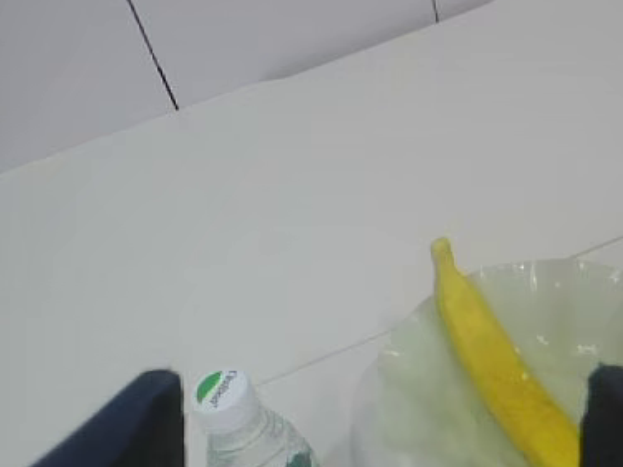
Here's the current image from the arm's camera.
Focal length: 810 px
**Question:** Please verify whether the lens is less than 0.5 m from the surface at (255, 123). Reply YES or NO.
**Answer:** NO.

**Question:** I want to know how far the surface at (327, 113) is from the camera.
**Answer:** 1.016 m.

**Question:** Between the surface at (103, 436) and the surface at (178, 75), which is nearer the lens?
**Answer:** The surface at (103, 436).

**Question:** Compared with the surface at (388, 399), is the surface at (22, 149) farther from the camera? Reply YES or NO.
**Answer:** YES.

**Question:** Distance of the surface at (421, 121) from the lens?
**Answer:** 0.932 m.

